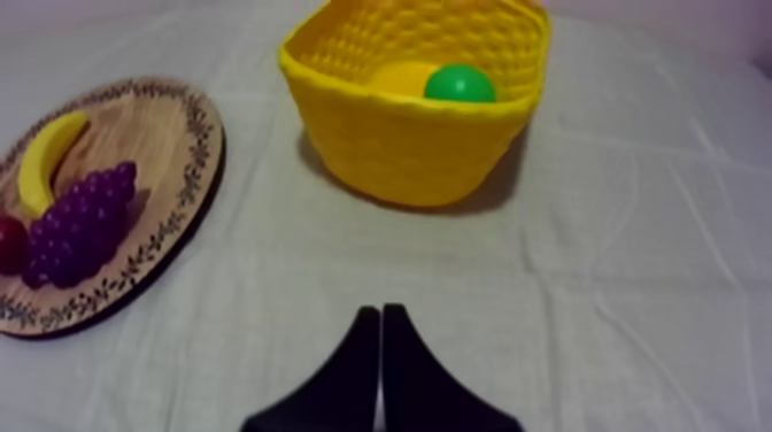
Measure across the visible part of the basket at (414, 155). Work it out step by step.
Real size ~ 15.9 cm
Edges: (295, 103), (538, 103)
Size in the image = 538 - 295 = 243 px
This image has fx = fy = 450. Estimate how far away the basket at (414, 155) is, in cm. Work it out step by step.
Distance from the camera = focal length * real size / size in the image = 450 * 15.9 / 243 = 29.4 cm
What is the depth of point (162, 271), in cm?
29.0
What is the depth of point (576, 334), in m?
0.28
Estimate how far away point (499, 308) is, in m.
0.29
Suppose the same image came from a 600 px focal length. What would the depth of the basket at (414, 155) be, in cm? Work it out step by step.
Distance from the camera = focal length * real size / size in the image = 600 * 15.9 / 243 = 39.3 cm
